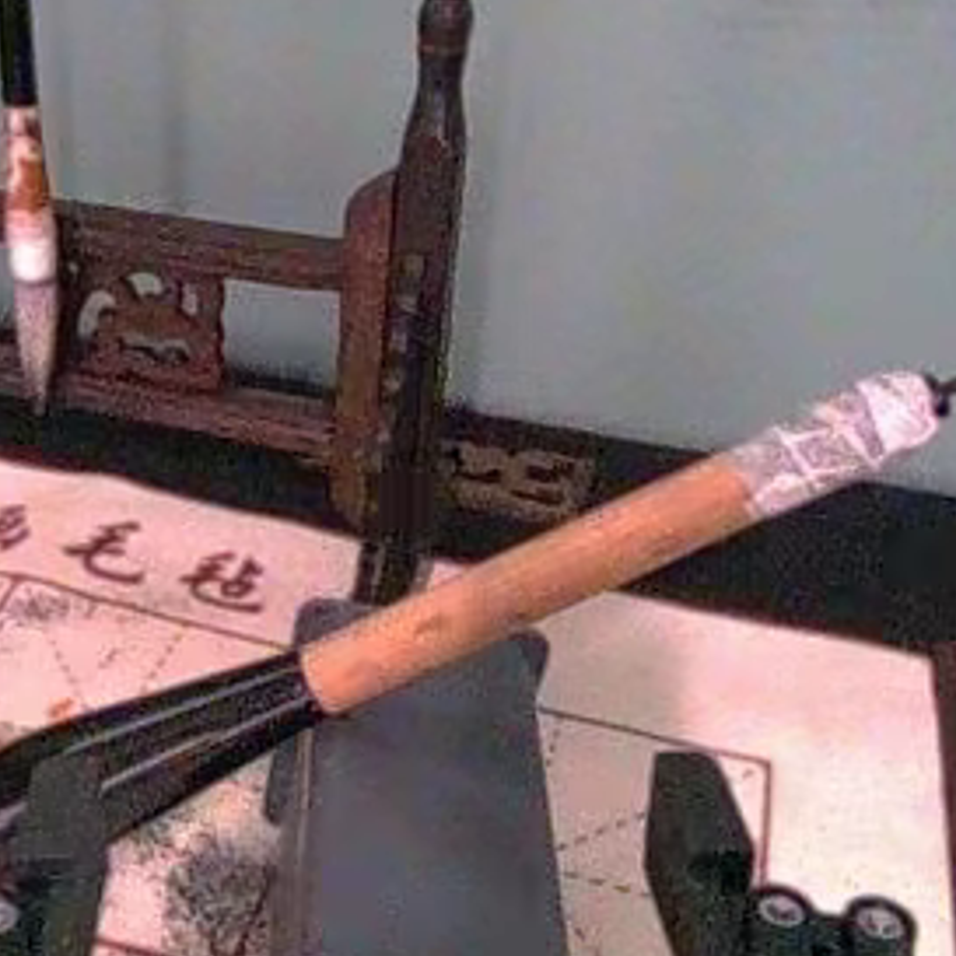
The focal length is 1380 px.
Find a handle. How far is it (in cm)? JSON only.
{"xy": [877, 421], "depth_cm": 22.2}
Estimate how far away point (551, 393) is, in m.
0.478
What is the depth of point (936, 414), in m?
0.223
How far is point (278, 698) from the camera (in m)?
0.248
